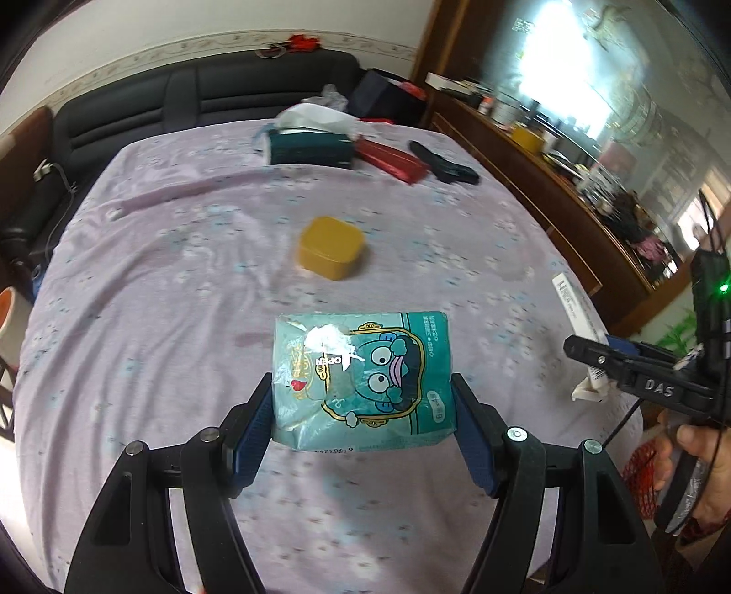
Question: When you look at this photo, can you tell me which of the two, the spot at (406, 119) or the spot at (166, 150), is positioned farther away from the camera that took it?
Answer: spot at (406, 119)

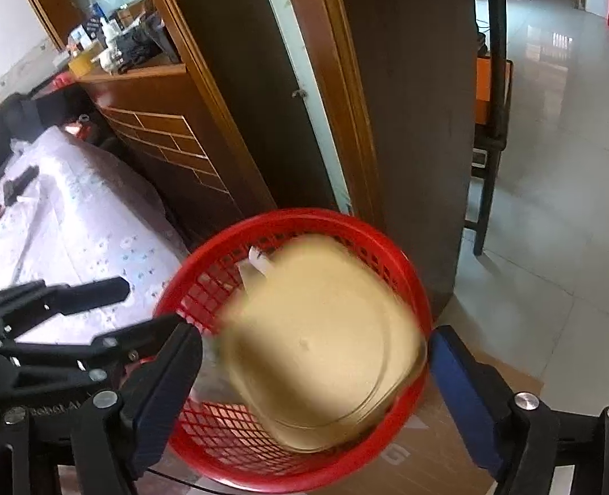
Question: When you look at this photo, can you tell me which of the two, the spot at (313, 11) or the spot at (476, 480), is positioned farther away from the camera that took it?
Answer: spot at (476, 480)

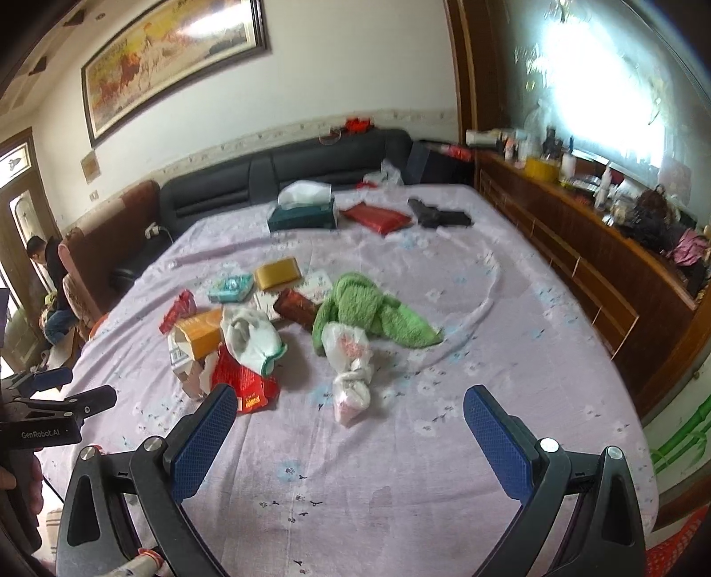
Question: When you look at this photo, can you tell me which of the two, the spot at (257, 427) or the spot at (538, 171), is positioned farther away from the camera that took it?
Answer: spot at (538, 171)

